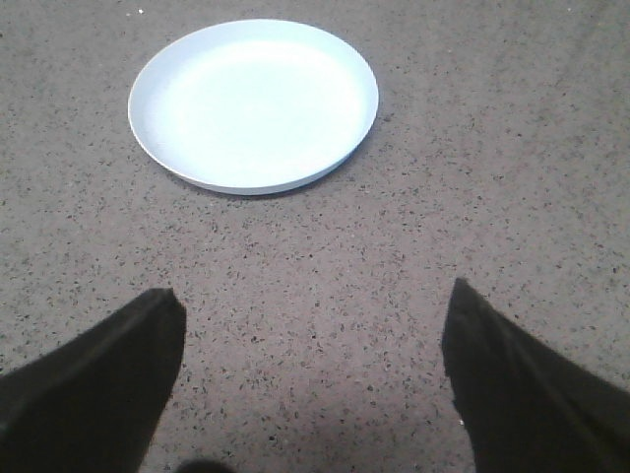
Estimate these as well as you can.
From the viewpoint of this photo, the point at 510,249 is 302mm away.
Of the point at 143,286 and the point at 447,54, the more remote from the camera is the point at 447,54.
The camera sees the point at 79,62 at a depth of 418mm.
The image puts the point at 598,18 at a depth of 448mm.
